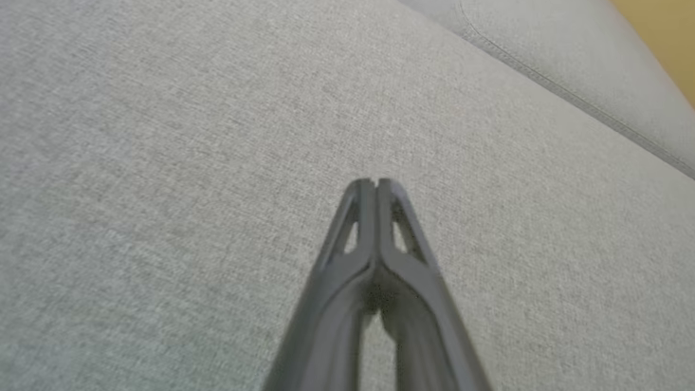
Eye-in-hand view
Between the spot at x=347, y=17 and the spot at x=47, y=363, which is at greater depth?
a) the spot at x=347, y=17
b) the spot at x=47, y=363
a
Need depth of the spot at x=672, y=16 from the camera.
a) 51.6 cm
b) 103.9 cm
b
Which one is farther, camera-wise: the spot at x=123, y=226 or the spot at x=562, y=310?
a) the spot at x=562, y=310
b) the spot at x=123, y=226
a
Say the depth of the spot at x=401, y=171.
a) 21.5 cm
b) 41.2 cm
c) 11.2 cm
a
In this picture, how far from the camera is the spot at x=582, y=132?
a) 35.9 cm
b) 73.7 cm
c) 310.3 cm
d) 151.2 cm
a
